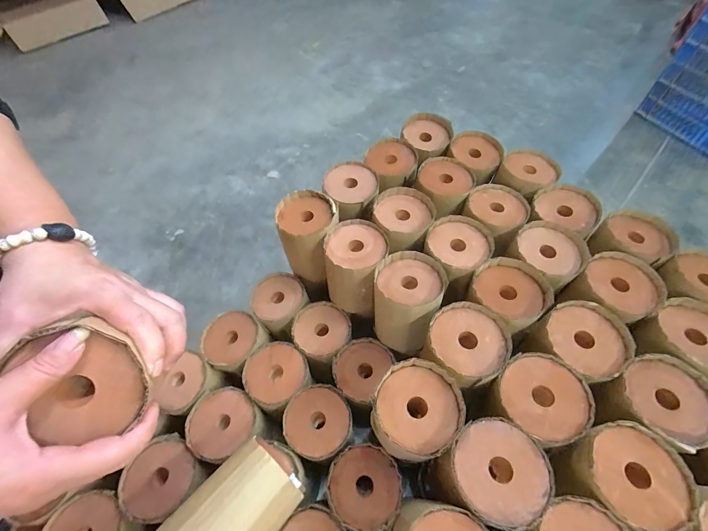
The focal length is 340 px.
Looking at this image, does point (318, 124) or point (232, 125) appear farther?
point (232, 125)

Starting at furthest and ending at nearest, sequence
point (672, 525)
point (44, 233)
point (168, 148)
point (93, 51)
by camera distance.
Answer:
point (93, 51)
point (168, 148)
point (672, 525)
point (44, 233)

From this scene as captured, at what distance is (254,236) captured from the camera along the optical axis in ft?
3.19

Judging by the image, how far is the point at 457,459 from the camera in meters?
0.30

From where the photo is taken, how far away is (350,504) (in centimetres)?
38.1

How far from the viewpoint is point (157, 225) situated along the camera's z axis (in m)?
1.07

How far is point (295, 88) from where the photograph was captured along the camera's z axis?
151.6 cm

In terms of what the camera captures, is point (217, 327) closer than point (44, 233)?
No

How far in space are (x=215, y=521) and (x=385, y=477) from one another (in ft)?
0.62

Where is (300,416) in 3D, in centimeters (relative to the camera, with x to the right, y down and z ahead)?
(-6.7, 19.1, 42.6)

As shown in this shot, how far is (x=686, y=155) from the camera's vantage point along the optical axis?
1119mm

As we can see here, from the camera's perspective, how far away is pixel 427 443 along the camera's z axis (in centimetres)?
31.9

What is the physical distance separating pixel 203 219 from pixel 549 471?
1045mm

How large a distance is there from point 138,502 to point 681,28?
235.2 cm

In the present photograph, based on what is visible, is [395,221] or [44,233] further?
[395,221]

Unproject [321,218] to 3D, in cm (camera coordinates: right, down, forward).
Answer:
(-4.4, -6.4, 46.2)

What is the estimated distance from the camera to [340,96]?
138.4 cm

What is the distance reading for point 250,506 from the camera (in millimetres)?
307

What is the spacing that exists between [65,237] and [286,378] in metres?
0.30

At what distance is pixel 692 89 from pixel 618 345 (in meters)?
1.27

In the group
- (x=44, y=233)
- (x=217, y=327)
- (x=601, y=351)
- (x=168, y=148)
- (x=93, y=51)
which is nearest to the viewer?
(x=44, y=233)

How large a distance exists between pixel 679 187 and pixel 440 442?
119.9cm

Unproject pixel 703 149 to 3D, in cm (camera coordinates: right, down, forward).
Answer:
(115.3, -38.4, 111.3)
